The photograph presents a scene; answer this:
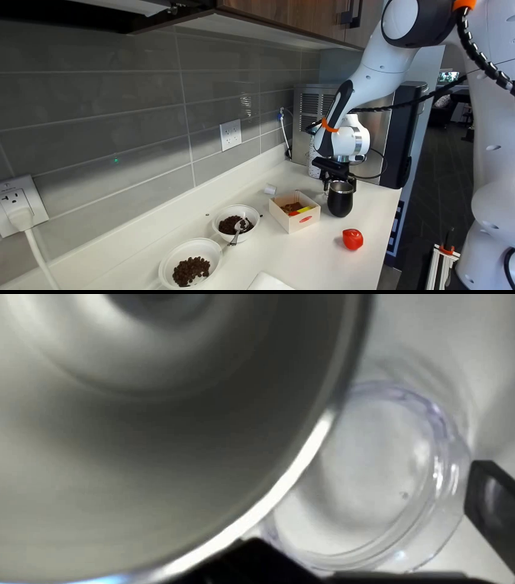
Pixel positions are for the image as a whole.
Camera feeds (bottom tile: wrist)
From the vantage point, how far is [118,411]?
11.1cm

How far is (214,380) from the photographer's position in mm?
116

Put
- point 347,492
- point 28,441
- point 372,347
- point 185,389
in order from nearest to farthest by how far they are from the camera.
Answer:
point 28,441, point 185,389, point 372,347, point 347,492

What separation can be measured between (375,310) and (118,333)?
85 millimetres

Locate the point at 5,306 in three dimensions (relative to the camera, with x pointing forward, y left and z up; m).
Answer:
(0.107, 0.061, 0.032)

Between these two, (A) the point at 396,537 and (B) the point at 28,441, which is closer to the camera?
(B) the point at 28,441

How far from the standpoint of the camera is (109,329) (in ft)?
0.409

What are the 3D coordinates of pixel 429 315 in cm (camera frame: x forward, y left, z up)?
(15.2, -6.0, 4.3)

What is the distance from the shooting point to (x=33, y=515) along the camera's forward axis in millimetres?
71

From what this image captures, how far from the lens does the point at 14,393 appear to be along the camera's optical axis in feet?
0.315

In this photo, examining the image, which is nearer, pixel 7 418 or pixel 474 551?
pixel 7 418

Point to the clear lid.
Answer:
[368, 471]

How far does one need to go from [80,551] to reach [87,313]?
7.9 cm

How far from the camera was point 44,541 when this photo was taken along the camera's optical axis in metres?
0.067

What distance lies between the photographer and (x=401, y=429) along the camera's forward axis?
0.547ft

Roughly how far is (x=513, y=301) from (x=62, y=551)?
0.159m

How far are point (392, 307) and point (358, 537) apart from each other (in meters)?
0.092

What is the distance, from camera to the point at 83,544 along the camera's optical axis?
0.067 m
